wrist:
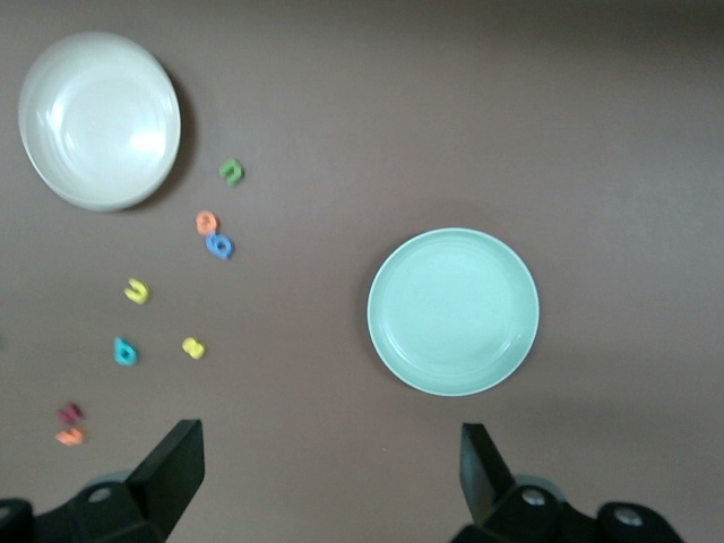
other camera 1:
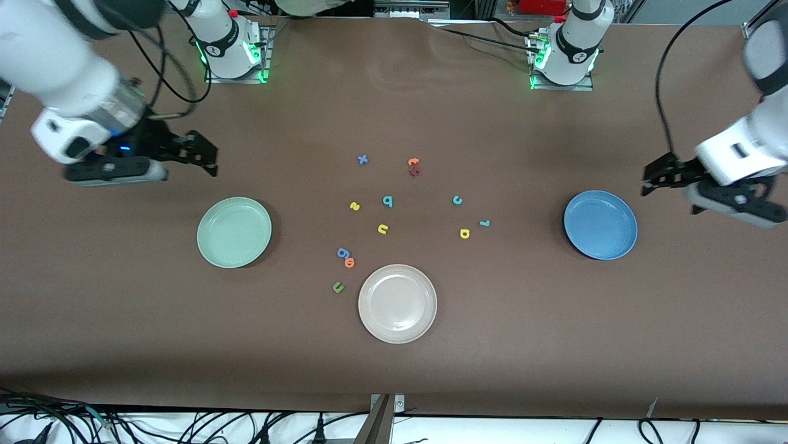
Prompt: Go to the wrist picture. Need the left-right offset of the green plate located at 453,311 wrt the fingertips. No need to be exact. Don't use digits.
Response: Twelve centimetres to the right

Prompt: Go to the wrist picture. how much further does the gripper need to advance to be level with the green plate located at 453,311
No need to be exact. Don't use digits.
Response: Thirty-six centimetres

